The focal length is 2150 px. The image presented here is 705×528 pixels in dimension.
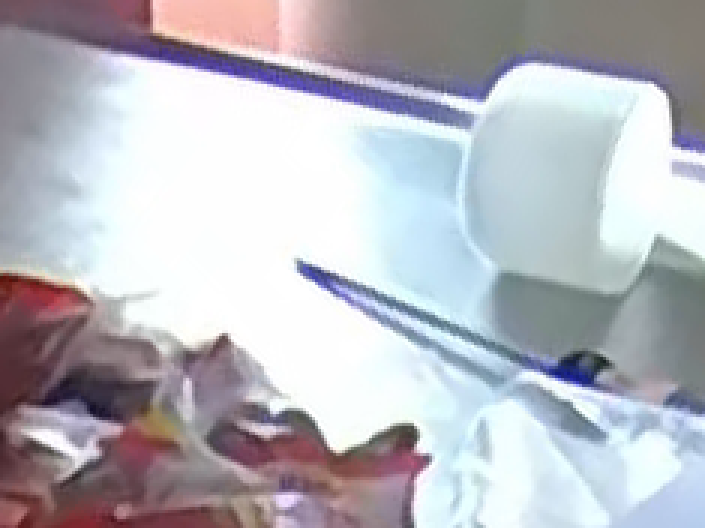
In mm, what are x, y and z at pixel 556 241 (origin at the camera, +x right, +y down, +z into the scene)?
(106, -12, 1113)

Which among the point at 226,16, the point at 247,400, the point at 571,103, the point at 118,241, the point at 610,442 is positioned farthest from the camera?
the point at 226,16

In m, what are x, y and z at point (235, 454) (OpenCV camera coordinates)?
(-0.042, 0.069, 0.791)

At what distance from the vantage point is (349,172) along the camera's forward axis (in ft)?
4.022

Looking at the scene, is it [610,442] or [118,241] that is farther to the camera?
[118,241]

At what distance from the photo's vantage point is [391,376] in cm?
108.9

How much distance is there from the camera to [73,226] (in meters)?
1.227

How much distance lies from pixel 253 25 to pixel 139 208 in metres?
0.394

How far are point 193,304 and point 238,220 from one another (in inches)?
2.08

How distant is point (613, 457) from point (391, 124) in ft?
1.278

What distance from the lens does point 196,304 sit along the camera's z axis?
3.875 ft

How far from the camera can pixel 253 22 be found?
159.1 centimetres

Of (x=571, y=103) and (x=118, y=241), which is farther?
(x=118, y=241)

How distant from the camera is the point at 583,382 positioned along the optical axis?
3.304ft

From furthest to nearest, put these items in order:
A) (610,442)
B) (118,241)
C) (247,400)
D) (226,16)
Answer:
(226,16) > (118,241) > (610,442) > (247,400)

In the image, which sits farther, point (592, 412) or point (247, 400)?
point (592, 412)

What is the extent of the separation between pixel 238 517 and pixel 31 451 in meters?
0.096

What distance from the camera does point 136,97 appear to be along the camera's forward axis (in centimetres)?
128.7

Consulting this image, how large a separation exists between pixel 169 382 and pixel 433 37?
96.9cm

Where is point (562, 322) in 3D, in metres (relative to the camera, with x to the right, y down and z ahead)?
(0.110, 0.031, 1.128)

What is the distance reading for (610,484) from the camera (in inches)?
35.72

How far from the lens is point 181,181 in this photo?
124.1 centimetres

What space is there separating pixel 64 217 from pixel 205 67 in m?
0.169
